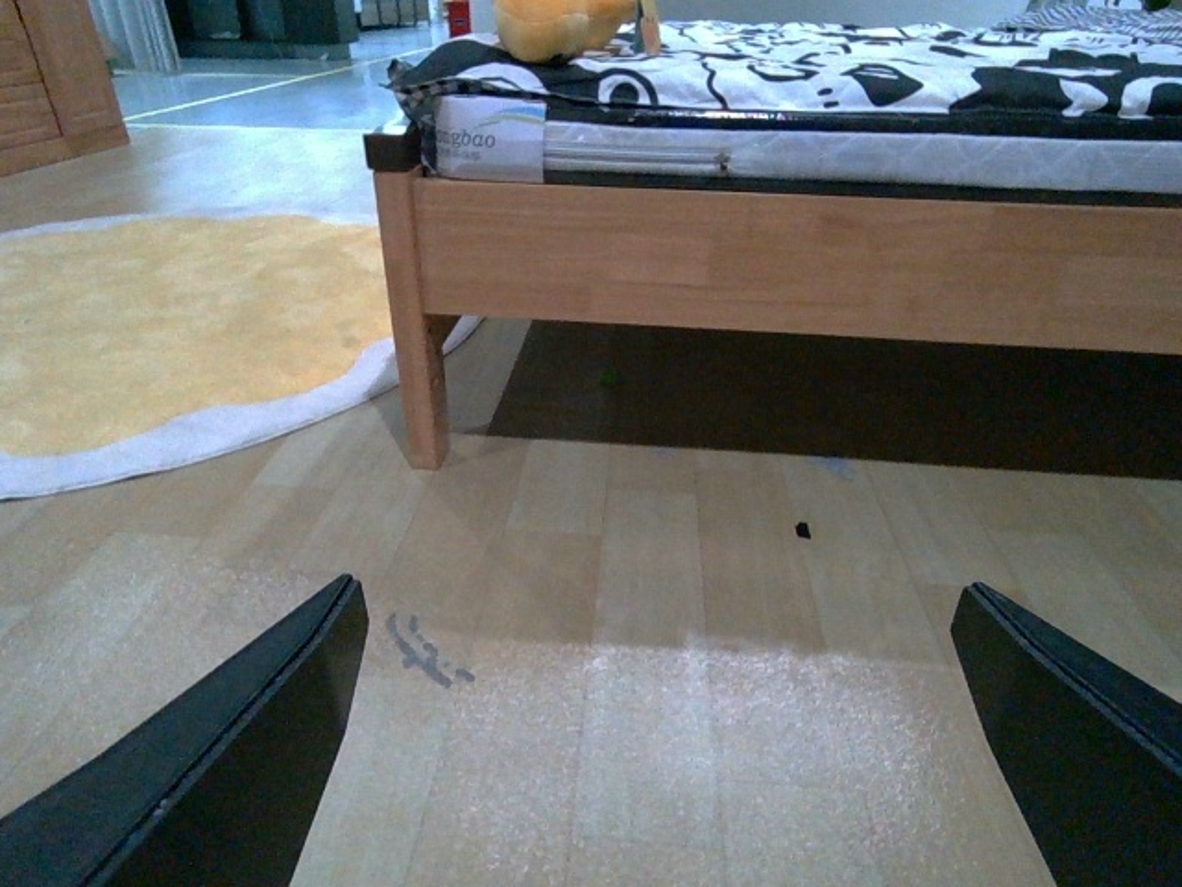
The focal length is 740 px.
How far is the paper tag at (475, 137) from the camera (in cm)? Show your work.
Actual span ≈ 12.1 cm
Endpoints: (435, 136), (544, 141)
Span in the image = √((544 − 435)² + (141 − 136)²) = 109 px
Distance from the camera = focal length × actual span ÷ span in the image = 740 × 12.1 ÷ 109 = 82.1 cm
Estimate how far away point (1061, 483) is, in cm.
105.6
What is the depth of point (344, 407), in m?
1.169
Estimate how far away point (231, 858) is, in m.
0.072
